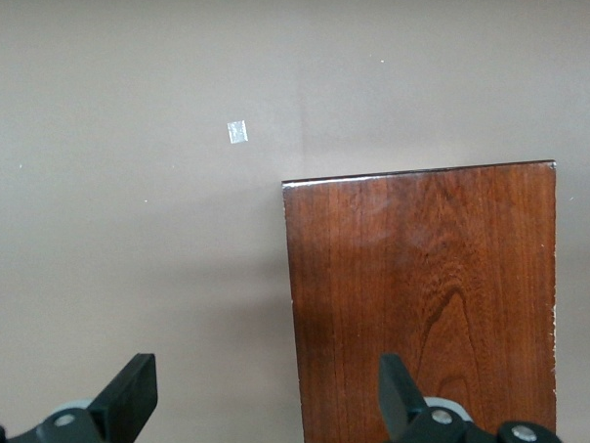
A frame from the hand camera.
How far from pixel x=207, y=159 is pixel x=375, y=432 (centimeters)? Estimated: 40.4 centimeters.
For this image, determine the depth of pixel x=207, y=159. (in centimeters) Around 54.8 centimeters.
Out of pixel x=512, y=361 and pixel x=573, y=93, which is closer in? Pixel x=512, y=361 is nearer.
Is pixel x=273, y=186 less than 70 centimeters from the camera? yes
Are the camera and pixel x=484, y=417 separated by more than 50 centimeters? no
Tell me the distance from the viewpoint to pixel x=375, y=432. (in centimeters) 37.5 centimeters from the camera.
